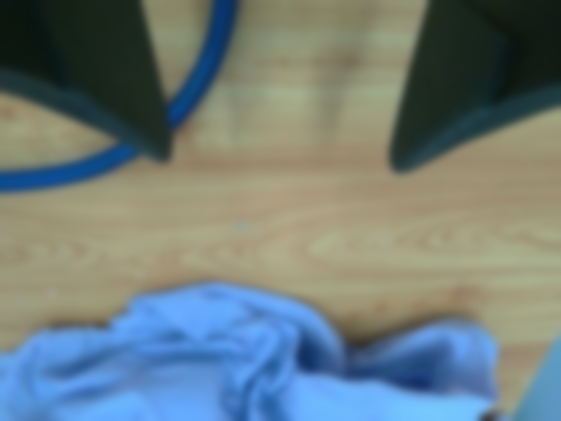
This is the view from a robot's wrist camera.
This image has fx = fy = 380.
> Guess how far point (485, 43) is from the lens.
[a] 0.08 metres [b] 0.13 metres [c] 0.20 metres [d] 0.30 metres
[a] 0.08 metres
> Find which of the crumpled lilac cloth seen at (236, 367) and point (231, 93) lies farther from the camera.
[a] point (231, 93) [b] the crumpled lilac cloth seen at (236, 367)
[b] the crumpled lilac cloth seen at (236, 367)
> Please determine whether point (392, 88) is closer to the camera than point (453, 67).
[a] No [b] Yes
[a] No
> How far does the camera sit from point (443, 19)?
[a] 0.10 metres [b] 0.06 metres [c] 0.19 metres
[a] 0.10 metres
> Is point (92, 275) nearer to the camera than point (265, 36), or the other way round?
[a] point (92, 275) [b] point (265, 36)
[b] point (265, 36)
